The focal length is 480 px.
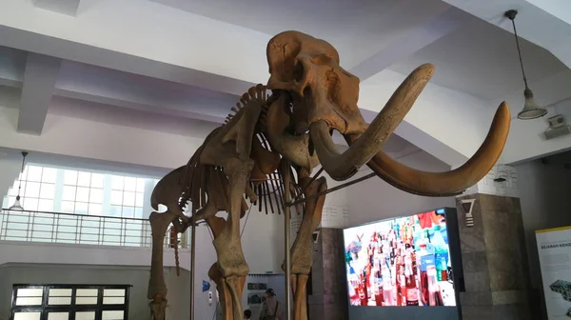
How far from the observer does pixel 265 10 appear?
5.00 m

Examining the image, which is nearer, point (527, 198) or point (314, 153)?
point (314, 153)

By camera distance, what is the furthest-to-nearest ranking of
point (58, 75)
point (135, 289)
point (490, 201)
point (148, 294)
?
point (135, 289)
point (490, 201)
point (58, 75)
point (148, 294)

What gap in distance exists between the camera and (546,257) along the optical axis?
6.35 metres

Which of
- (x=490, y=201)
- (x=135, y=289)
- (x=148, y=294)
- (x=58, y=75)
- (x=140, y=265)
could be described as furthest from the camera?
(x=135, y=289)

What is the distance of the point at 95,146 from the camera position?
7.96m

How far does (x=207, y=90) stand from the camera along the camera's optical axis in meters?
6.81

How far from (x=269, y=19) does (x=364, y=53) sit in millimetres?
1118

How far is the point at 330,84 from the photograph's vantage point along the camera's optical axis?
7.84 ft

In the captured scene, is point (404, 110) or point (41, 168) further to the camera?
point (41, 168)

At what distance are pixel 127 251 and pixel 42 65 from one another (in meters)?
5.14

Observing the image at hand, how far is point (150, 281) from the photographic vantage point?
490 centimetres

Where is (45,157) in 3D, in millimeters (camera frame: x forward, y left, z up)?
(8016, 3997, 40)

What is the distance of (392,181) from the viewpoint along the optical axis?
1903 millimetres

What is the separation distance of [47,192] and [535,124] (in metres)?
10.4

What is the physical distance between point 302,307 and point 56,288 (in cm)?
991

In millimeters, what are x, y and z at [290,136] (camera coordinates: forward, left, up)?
(2643, -29, 128)

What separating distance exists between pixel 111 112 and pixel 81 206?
5029 millimetres

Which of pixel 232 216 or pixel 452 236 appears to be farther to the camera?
pixel 452 236

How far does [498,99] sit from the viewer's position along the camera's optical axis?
7.54 m

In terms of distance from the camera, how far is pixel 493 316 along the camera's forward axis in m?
6.48

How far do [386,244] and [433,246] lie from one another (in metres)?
1.05

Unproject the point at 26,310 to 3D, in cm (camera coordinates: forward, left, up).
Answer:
(1050, 565, -327)
